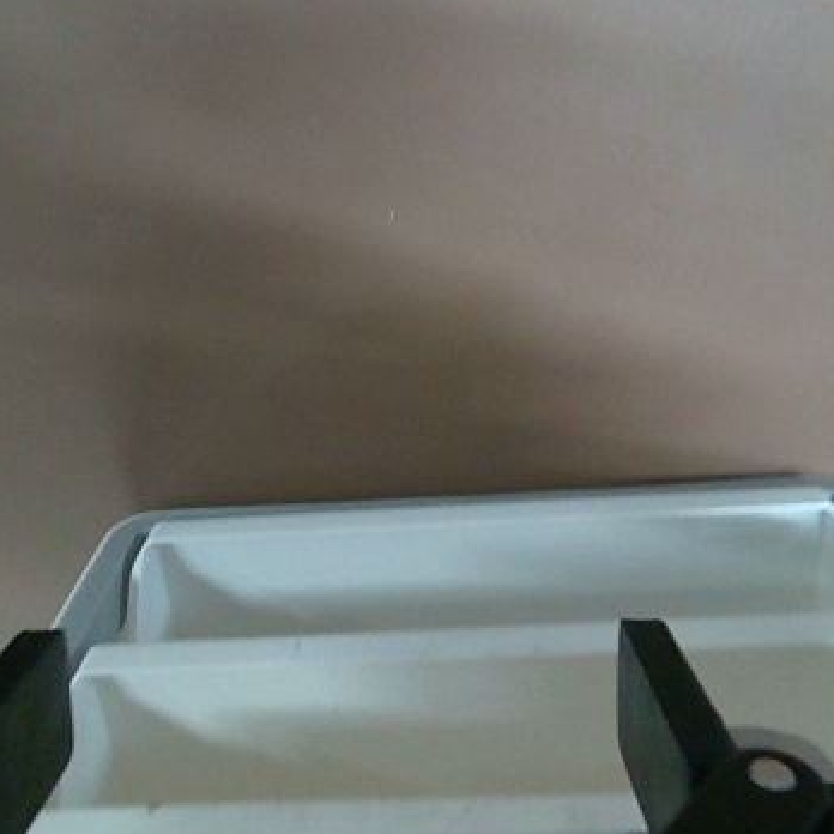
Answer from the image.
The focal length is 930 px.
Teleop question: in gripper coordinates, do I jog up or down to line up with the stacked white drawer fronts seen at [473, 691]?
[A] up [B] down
B

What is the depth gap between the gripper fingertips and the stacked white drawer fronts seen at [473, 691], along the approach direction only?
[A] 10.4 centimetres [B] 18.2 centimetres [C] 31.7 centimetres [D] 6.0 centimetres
A

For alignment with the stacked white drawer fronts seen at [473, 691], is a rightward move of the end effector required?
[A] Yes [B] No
A

